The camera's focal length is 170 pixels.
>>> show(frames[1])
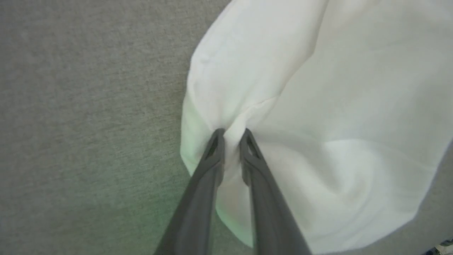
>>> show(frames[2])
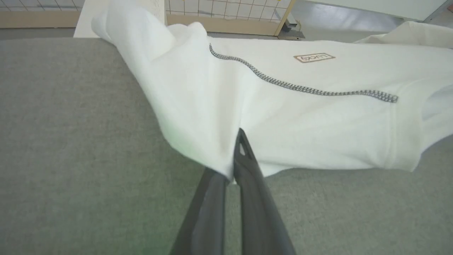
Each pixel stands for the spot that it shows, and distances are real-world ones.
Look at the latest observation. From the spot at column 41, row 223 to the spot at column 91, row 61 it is 14.4 centimeters.
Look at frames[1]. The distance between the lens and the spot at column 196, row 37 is 10.4 centimeters.
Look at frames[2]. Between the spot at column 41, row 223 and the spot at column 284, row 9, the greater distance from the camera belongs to the spot at column 284, row 9.
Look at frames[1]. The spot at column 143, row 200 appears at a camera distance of 10.0 centimeters.
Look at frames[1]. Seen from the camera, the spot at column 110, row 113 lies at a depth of 9.7 centimeters.
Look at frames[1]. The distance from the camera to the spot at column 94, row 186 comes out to 9.6 centimeters.
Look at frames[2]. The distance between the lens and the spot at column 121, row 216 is 11.1 centimeters.
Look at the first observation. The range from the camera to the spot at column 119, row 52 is 9.9 centimeters.
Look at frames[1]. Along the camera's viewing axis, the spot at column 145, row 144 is 10.0 centimeters out.
